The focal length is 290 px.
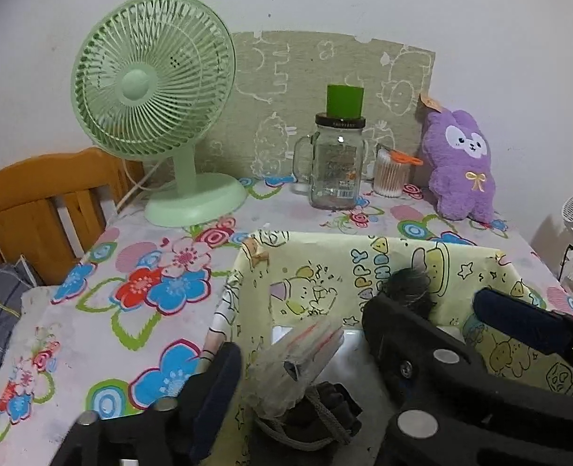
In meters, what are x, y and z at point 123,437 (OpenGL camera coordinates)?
(-0.050, -0.056, -0.058)

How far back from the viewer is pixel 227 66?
28.1cm

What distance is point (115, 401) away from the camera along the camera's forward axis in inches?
6.78

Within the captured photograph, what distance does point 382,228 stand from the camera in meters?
0.386

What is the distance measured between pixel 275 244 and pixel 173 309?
0.143 metres

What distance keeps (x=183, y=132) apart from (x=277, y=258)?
0.220 m

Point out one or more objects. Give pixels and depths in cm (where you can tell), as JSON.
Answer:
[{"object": "wooden headboard", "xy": [35, 207]}, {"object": "green fan", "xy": [152, 81], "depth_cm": 25.5}, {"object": "cord", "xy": [327, 414]}, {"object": "clear plastic bag", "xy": [302, 358]}, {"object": "glass jar", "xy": [338, 160]}, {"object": "box", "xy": [317, 273], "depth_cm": 19.2}]

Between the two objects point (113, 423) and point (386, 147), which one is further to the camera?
point (386, 147)

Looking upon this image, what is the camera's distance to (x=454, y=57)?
0.404 metres

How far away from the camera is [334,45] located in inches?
16.58

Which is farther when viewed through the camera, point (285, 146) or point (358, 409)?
point (285, 146)

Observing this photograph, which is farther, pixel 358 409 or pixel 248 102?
pixel 248 102

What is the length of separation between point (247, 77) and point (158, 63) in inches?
9.35

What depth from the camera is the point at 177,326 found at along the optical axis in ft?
0.795

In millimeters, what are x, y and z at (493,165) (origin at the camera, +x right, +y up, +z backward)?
(447, 167, -508)

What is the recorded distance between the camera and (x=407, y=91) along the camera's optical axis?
45.4 centimetres

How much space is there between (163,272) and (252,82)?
0.352m

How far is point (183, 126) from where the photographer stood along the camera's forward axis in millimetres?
307
